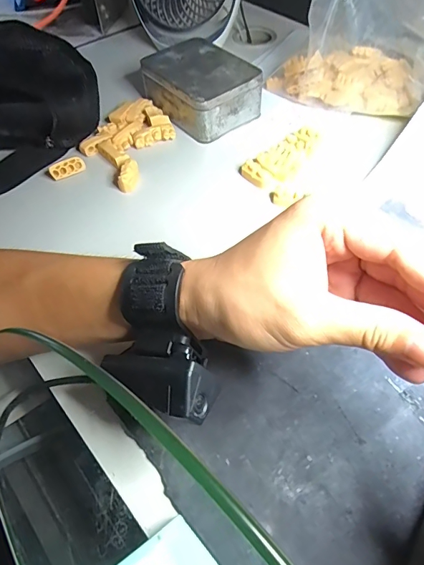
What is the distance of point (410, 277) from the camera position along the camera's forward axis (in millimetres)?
172

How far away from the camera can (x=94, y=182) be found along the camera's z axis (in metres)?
0.43

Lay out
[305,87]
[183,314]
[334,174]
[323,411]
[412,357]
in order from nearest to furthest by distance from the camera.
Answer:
[412,357] → [183,314] → [323,411] → [334,174] → [305,87]

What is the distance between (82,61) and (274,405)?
41.1cm

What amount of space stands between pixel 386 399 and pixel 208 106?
0.32 m

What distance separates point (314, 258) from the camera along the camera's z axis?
0.626 feet

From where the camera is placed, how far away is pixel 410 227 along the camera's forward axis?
37.2 centimetres

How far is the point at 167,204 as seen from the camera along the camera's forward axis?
1.580 feet

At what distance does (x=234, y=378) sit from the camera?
292 mm

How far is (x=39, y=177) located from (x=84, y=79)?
0.12 m

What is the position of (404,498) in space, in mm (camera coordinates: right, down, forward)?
(115, 129, 243)

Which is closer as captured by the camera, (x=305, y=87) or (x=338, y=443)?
(x=338, y=443)

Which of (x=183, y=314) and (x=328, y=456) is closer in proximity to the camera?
(x=183, y=314)

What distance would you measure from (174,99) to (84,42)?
0.26m

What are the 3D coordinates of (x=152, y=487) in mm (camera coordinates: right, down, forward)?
(-37, 127, 253)

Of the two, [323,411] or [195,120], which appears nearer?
[323,411]

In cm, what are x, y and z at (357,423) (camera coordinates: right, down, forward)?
(9.7, 9.3, 27.0)

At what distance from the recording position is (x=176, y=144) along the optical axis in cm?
46.3

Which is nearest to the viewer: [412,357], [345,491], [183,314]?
[412,357]

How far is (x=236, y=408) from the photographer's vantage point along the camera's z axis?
10.90 inches

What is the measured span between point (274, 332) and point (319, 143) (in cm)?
31.6

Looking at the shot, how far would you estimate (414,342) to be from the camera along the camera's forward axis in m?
0.17

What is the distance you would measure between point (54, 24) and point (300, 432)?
0.69m
